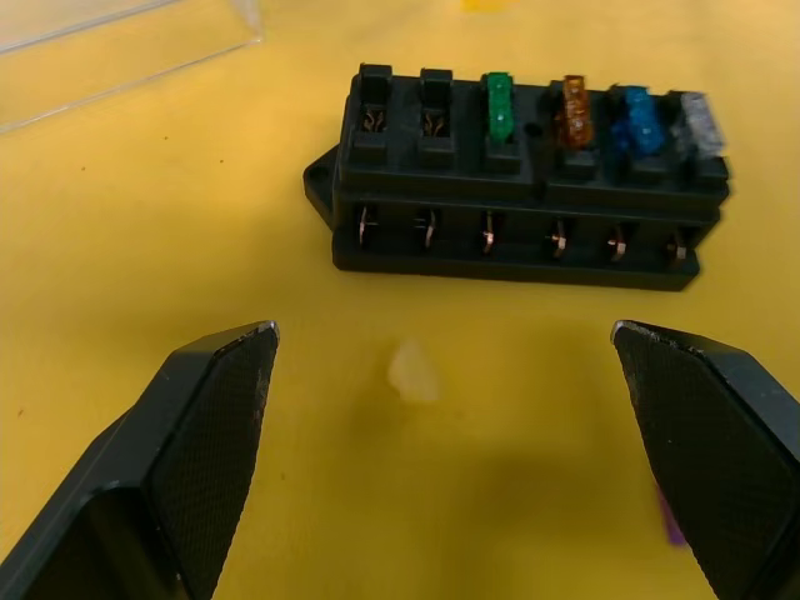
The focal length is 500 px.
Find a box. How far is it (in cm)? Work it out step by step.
Pixel: (519, 175)
Edge pixels: (311, 164), (729, 190)
Span in the image = √((729 - 311)² + (190 - 164)²) = 419 px
Physical span ≈ 10.1 cm
Distance from the camera = focal length · physical span / span in the image = 500 · 10.1 / 419 = 12.1 cm
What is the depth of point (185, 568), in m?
0.062
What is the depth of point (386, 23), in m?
0.179
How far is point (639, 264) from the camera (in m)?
0.121
